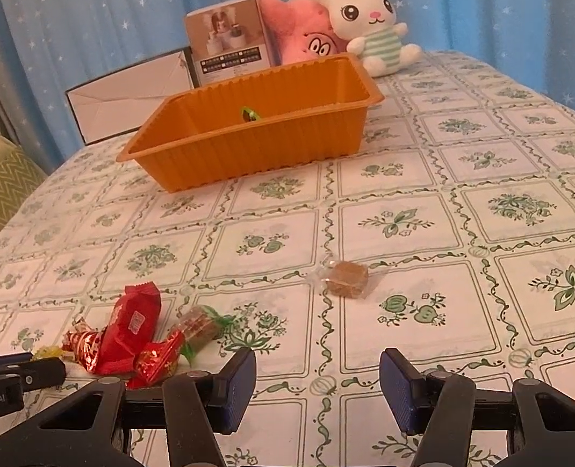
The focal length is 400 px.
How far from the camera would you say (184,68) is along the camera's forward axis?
0.649 meters

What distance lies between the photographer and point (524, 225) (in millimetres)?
247

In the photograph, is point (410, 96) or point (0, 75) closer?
point (410, 96)

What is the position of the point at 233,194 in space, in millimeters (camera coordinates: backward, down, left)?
(-388, -38, 53)

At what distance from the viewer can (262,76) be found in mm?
517

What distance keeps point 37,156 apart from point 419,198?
1557 millimetres

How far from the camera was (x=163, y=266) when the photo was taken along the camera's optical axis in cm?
31.4

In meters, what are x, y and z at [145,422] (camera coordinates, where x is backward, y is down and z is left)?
(-0.081, 0.042, 0.033)

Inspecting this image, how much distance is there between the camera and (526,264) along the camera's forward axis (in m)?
0.217

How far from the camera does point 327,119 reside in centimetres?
36.0

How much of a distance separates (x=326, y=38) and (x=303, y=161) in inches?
13.76

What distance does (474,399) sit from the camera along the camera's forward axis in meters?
0.075

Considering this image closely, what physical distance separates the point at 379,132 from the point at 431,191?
5.67 inches

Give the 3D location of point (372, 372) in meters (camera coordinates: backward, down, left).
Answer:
(-0.188, 0.069, -0.042)

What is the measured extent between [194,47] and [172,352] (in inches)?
23.64

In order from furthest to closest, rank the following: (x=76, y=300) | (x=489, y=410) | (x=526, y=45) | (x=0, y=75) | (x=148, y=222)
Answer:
(x=0, y=75) > (x=526, y=45) > (x=148, y=222) > (x=76, y=300) > (x=489, y=410)

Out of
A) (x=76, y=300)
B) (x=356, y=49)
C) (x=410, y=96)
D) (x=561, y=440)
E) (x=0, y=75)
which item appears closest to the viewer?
(x=561, y=440)

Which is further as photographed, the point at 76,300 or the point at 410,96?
the point at 410,96

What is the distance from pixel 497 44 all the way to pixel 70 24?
1225mm

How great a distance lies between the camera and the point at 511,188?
288 millimetres

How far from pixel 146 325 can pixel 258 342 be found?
0.240ft

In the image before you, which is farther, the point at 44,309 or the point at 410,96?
the point at 410,96

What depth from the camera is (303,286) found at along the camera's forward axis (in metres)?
0.254
